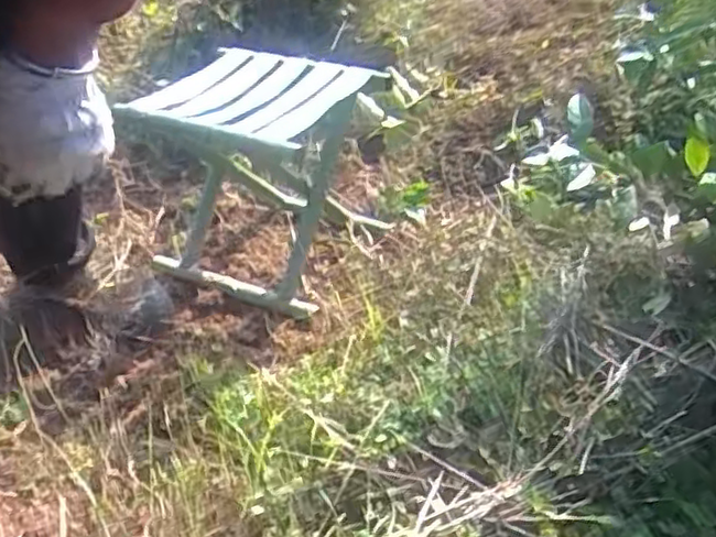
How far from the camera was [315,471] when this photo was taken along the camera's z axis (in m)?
0.67

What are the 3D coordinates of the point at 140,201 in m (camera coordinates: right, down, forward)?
(-0.334, -0.102, 1.118)

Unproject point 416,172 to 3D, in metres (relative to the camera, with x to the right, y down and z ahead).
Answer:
(0.094, -0.154, 1.162)

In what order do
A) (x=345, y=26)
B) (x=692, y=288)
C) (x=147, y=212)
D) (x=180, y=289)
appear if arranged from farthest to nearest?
(x=345, y=26) → (x=147, y=212) → (x=180, y=289) → (x=692, y=288)

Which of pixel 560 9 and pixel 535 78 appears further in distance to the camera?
pixel 560 9

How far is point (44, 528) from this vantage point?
26.42 inches

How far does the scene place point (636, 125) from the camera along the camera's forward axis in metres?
1.01

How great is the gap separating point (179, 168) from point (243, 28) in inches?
11.44

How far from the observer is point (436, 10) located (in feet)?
4.95

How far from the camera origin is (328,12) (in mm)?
1269

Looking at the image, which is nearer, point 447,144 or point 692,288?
point 692,288

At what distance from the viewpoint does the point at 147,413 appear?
824 mm

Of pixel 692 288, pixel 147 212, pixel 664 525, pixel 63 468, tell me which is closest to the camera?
pixel 664 525

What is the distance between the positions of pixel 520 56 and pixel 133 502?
94.4 cm

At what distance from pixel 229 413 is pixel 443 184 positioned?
52.6 centimetres

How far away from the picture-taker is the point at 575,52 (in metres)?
1.20

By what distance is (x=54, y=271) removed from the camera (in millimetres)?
908

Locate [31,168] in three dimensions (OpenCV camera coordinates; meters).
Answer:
(-0.260, -0.079, 0.580)

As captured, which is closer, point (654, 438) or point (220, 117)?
point (654, 438)

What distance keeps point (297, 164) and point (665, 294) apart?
480mm

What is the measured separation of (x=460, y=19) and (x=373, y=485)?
1.07 m

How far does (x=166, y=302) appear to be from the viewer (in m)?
0.97

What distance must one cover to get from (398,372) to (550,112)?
554mm
